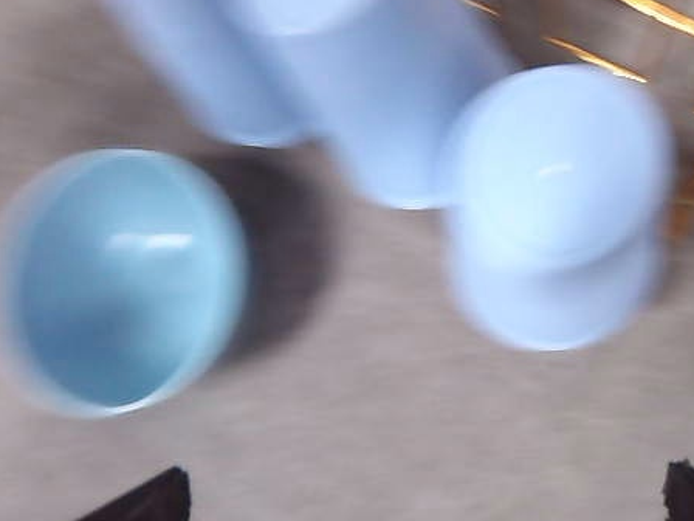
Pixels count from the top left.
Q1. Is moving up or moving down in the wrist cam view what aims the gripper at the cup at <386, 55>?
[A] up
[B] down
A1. [A]

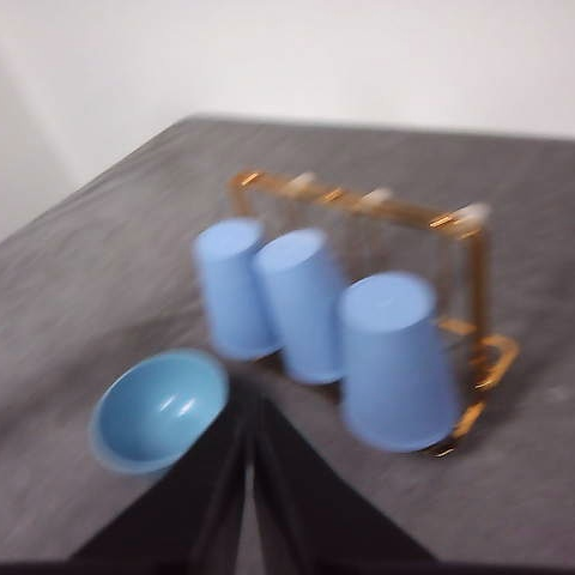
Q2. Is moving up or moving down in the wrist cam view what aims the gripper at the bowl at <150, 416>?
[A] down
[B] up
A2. [A]

